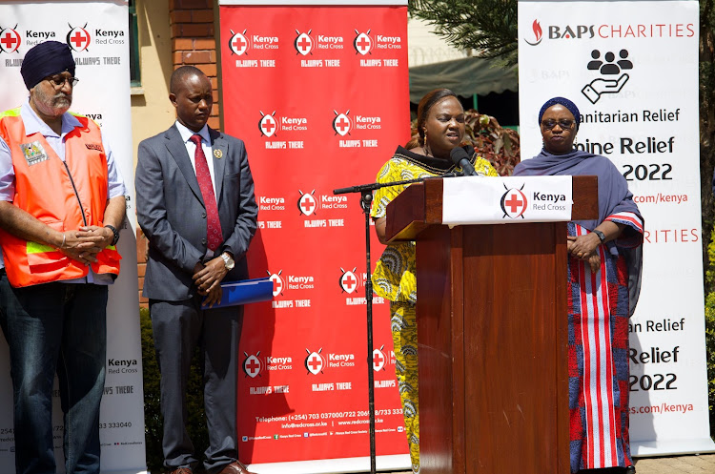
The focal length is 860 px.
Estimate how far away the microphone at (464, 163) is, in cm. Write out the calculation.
Edge pixels: (455, 147), (475, 175)
True span across the line of sight ≈ 13.1 cm
Span in the image = sqrt((475 - 455)^2 + (175 - 147)^2) = 34 px
Distance from the camera = focal length * true span / span in the image = 860 * 13.1 / 34 = 331.4 cm
